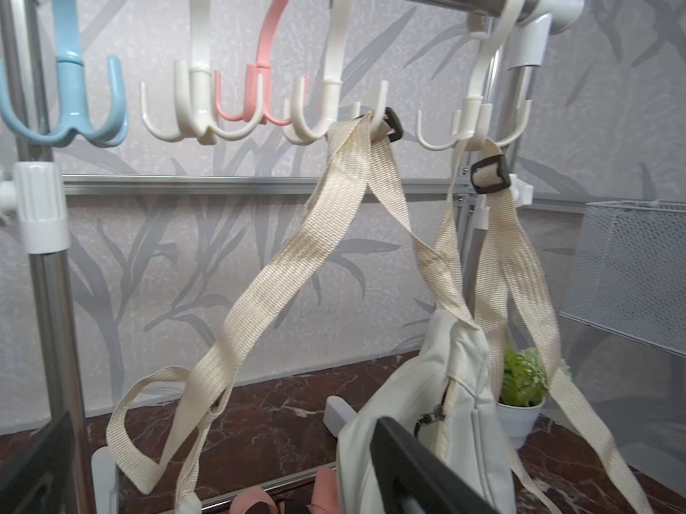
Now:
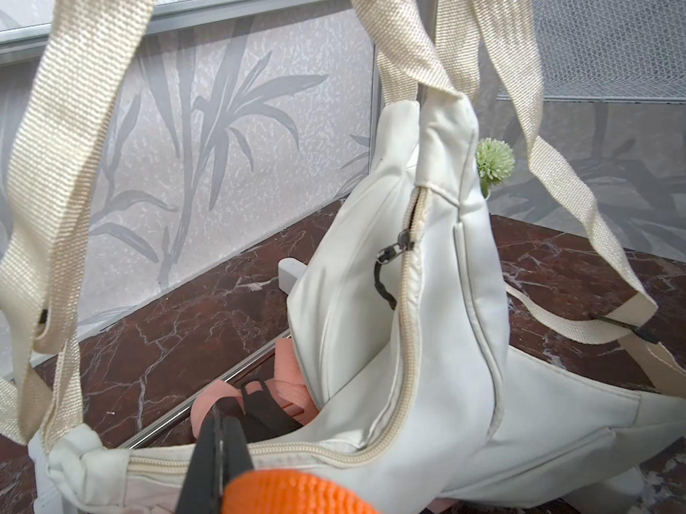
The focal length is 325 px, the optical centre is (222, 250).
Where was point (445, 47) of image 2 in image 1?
[483, 289]
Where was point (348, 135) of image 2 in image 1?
[413, 299]
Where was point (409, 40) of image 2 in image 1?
[447, 291]
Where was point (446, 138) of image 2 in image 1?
[468, 351]
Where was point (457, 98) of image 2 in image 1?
[475, 329]
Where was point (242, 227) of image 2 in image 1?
[298, 352]
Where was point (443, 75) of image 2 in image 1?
[467, 313]
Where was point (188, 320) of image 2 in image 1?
[234, 422]
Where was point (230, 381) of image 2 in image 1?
[269, 492]
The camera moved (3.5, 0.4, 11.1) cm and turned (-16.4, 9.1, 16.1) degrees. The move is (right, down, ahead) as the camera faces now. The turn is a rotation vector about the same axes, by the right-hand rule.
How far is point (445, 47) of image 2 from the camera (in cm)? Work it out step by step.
Same point in image 1: (483, 289)
Lens distortion: small, but non-square pixels can throw off triangulation
Estimated depth ≈ 19.7 cm
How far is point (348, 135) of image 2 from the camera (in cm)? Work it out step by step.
Same point in image 1: (413, 299)
Lens distortion: small, but non-square pixels can throw off triangulation
Estimated depth ≈ 77.3 cm
